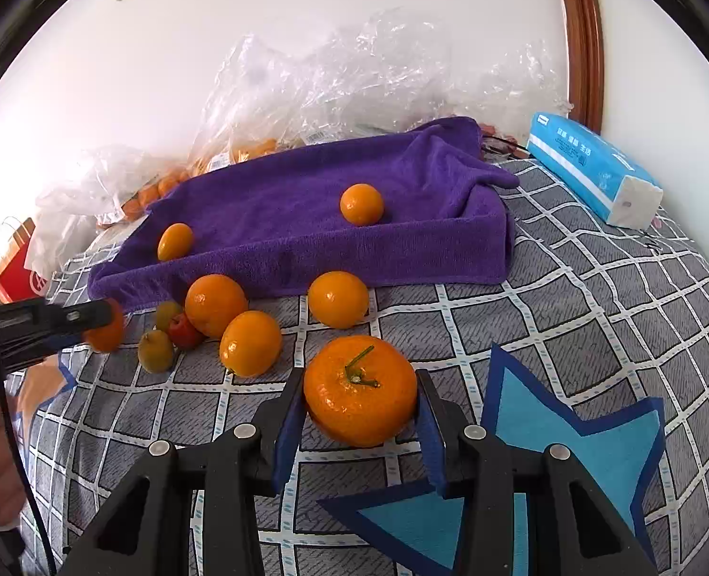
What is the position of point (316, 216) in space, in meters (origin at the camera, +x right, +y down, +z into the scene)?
(-0.033, -0.062, 0.247)

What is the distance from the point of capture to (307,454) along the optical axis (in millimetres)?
110

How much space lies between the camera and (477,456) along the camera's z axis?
6.2cm

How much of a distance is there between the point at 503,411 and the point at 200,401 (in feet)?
0.50

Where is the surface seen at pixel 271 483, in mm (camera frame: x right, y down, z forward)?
(-21, 49, 60)

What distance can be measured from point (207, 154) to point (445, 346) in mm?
448

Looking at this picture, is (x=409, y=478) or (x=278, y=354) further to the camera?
(x=278, y=354)

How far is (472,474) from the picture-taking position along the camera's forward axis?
0.06m

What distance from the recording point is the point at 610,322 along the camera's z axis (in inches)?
4.40

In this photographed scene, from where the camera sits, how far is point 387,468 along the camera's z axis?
10.1 centimetres

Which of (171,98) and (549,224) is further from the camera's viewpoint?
(171,98)

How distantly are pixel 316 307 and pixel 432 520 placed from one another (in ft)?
0.38

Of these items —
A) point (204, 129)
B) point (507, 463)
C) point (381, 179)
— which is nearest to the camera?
point (507, 463)

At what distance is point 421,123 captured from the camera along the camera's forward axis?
32.5 cm

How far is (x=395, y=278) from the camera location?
173mm

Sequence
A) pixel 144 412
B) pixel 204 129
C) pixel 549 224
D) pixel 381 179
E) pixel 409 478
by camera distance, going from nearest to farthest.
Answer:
pixel 409 478
pixel 144 412
pixel 549 224
pixel 381 179
pixel 204 129

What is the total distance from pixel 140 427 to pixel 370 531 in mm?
139

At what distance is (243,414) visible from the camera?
13.0 centimetres

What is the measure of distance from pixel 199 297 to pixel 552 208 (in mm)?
277

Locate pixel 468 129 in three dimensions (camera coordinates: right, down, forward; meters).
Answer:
(0.134, -0.190, 0.293)

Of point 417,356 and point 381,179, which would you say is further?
point 381,179

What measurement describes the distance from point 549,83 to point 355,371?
46.6 centimetres

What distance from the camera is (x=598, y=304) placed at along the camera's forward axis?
12.1cm
